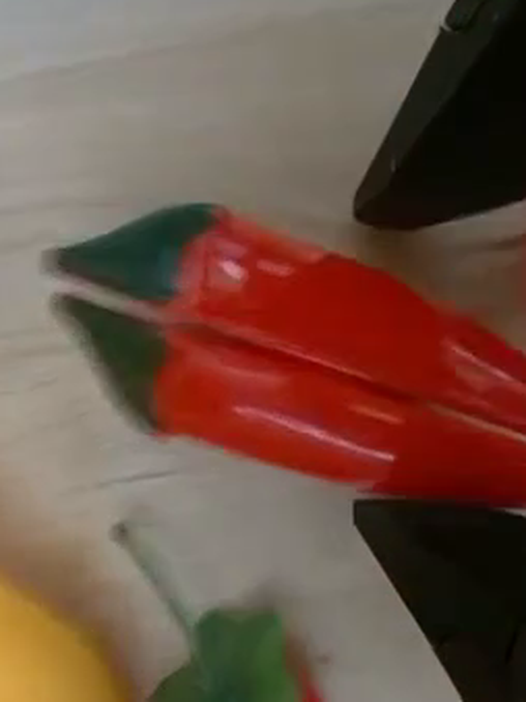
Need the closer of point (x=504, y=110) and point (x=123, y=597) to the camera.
Point (x=504, y=110), it seems.
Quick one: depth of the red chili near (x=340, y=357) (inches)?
3.2in from the camera.
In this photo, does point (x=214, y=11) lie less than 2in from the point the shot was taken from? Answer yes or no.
No
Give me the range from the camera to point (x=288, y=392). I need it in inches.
About 3.2in.
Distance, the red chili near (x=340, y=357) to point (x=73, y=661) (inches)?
Somewhere around 2.3in.
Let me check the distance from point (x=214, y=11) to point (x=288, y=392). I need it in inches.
Roughly 2.7in.
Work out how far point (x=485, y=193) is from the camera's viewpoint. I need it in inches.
Somewhere near 3.7in.
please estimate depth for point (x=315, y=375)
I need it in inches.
The camera is 3.2in from point (x=315, y=375).
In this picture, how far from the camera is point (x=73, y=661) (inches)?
I'd estimate 3.7in.
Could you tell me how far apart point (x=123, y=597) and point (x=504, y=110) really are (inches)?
About 3.6in apart.
